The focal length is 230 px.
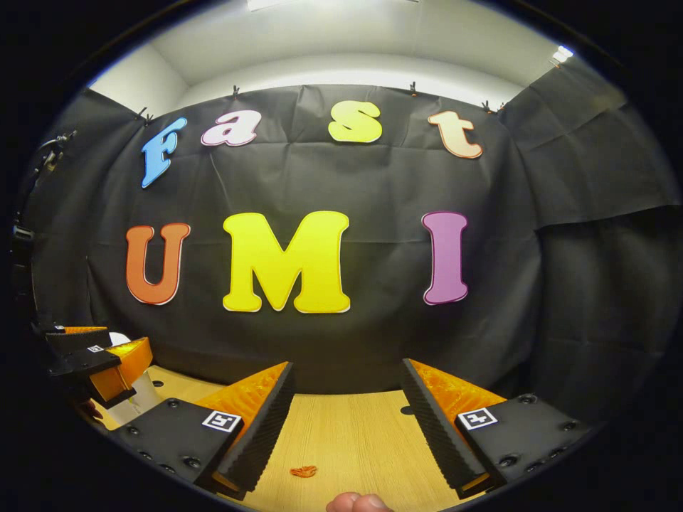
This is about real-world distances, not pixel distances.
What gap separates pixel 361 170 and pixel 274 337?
62.4 cm

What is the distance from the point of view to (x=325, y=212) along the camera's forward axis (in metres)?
0.624

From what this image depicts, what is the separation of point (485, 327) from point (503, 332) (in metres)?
0.097

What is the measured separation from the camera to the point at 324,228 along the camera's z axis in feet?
2.005

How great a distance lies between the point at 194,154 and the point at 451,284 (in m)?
0.992

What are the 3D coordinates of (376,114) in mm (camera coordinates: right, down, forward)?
(135, -646, 741)

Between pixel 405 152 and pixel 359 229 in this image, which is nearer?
pixel 359 229

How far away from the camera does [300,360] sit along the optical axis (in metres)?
0.581

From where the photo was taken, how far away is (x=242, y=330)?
1.865 ft

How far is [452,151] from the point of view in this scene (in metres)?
0.714

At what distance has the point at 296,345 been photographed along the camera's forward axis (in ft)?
1.891

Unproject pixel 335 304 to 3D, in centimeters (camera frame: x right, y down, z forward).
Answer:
(-1.6, 14.2, 58.3)

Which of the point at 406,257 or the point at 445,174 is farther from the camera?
the point at 445,174

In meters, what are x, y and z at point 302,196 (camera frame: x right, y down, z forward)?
(-0.113, -0.197, 0.640)

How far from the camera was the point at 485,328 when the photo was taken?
23.98 inches

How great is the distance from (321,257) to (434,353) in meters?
0.476

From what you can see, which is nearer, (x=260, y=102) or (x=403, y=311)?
(x=403, y=311)

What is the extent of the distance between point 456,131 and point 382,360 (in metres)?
1.028

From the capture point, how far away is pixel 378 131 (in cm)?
72.5

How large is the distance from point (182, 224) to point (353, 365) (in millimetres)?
718

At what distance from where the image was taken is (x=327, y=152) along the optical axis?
68.8cm
